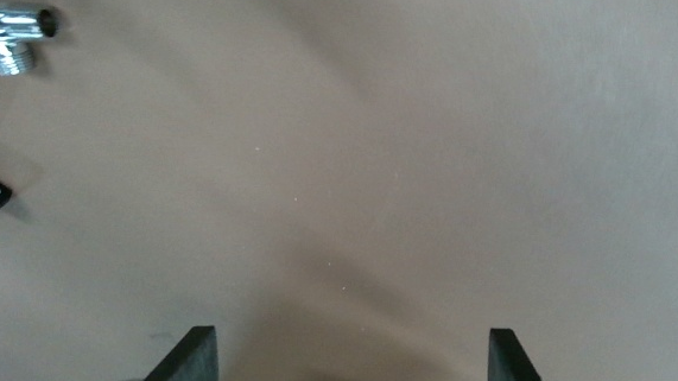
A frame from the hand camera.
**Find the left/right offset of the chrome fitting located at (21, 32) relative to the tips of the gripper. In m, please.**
0.178 m to the left

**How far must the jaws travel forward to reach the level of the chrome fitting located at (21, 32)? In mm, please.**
86 mm

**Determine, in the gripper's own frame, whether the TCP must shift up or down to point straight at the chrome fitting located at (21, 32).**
up

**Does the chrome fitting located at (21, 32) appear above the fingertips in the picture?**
yes

